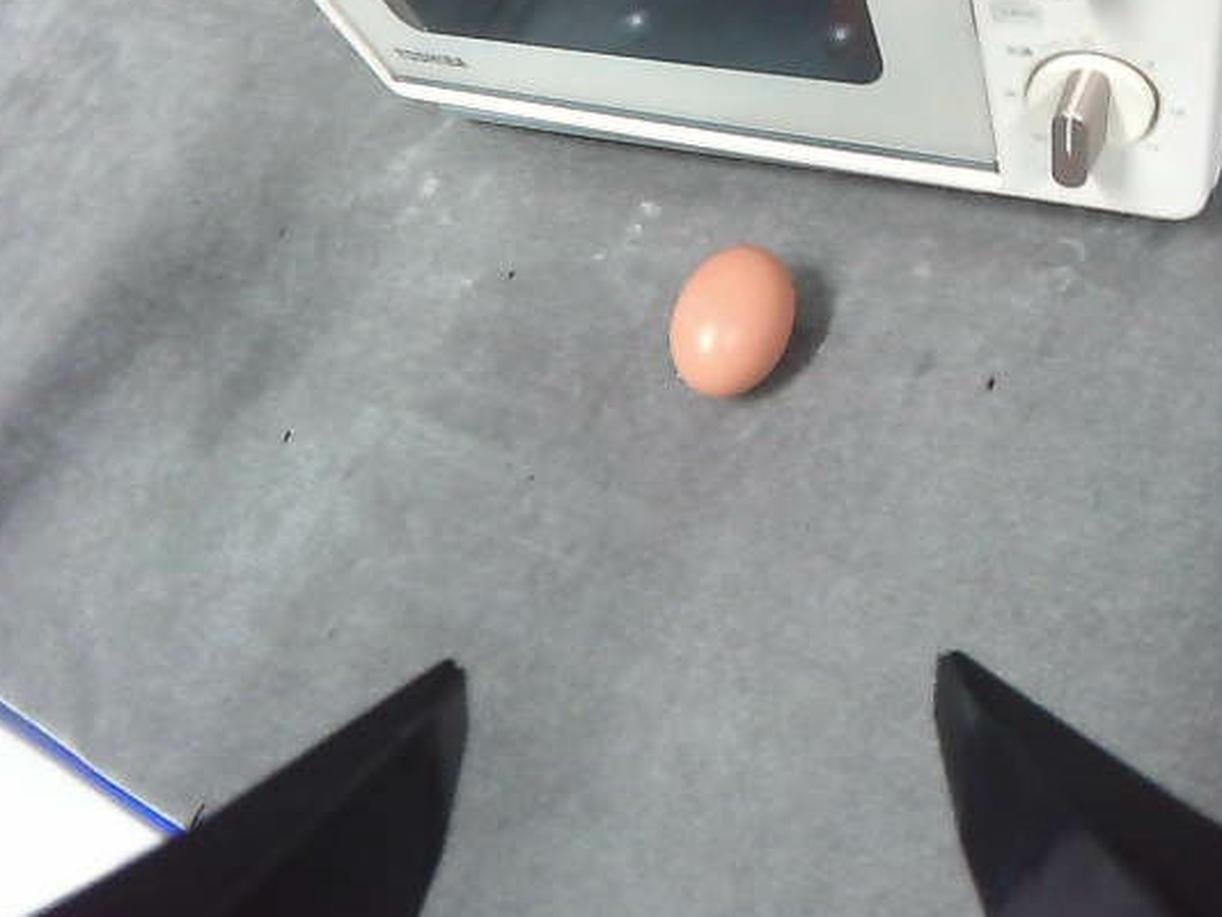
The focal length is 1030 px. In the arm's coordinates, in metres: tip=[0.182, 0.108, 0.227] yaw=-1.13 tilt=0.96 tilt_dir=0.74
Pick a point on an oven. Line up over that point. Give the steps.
Oven: at (865, 12)
Going straight down, the gripper lands at: (980, 896)
Offset right in the picture ≈ 0.012 m, ignoring height (the point only appears left of the landing spot because of the viewpoint)
Offset up in the picture ≈ 0.230 m
Picture right, in the arm's axes = (cos(yaw), sin(yaw)) = (cos(-1.13), sin(-1.13)) = (0.427, -0.904)
Picture up, in the arm's axes = (-sin(yaw), cos(yaw)) = (0.904, 0.427)
Move = offset right * picture right + offset up * picture up = 0.012 * (0.427, -0.904) + 0.230 * (0.904, 0.427) = (0.213, 0.087) m
Target = tip + move = (0.182, 0.108) + (0.213, 0.087) = (0.395, 0.195) m
Length of the move = sqrt(0.213^2 + 0.087^2) = 0.230 m
Lined up before the move (within 0.02 m)? 0.230 >= 0.02, so no
